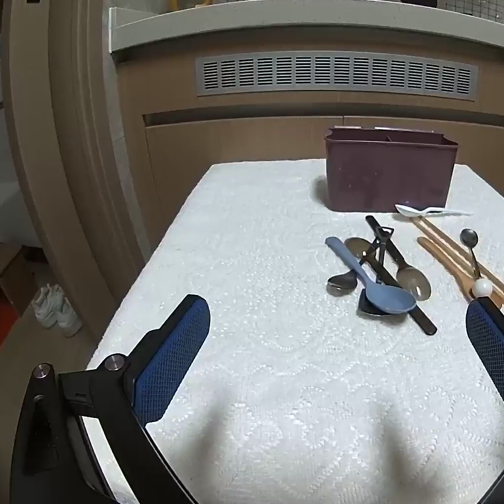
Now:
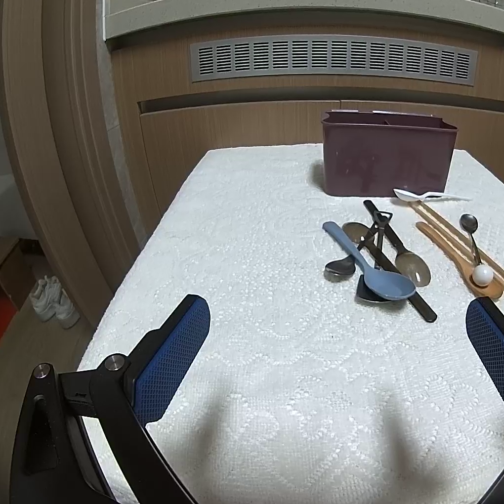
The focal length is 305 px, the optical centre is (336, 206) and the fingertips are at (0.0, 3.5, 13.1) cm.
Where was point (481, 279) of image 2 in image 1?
[480, 292]
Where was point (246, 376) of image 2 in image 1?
[250, 386]
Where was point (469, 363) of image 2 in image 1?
[468, 375]
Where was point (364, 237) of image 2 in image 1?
[366, 252]
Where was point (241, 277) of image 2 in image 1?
[245, 291]
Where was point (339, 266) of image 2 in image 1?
[341, 281]
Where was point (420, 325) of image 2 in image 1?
[420, 338]
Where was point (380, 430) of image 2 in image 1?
[381, 439]
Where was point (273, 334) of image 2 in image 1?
[277, 346]
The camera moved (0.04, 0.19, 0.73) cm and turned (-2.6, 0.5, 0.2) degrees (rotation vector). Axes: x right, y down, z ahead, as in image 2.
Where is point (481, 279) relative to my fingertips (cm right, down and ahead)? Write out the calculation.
In image 1: (480, 292)
Lens distortion: too large to triangulate
Depth by eye ≈ 26.3 cm
Right of the camera ≈ 13.9 cm
Down from the camera ≈ 7.0 cm
From the fingertips = (right, down, depth) - fingertips = (13.9, 7.0, 26.3) - (0.0, 3.5, 13.1) = (13.9, 3.5, 13.2) cm
Between the fingers? no
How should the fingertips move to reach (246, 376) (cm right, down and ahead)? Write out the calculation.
In image 1: (250, 386)
Lens distortion: too large to triangulate
Depth by eye ≈ 18.8 cm
Right of the camera ≈ -6.5 cm
Down from the camera ≈ 12.3 cm
From the fingertips = (right, down, depth) - fingertips = (-6.5, 12.3, 18.8) - (0.0, 3.5, 13.1) = (-6.5, 8.8, 5.7) cm
Between the fingers? no
